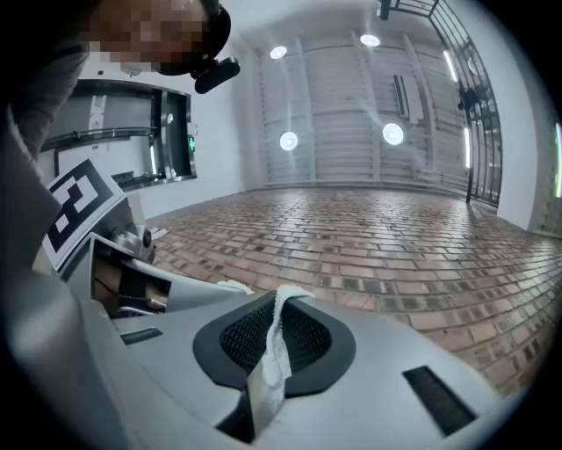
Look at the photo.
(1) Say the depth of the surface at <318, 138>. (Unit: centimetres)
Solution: The depth is 360 cm.
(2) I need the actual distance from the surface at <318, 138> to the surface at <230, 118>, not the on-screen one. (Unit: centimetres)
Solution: 268 cm or so.
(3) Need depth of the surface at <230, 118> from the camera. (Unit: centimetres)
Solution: The camera is 305 cm from the surface at <230, 118>.
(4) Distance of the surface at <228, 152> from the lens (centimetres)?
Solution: Looks like 322 cm.
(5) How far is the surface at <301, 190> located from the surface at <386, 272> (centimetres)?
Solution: 254 cm
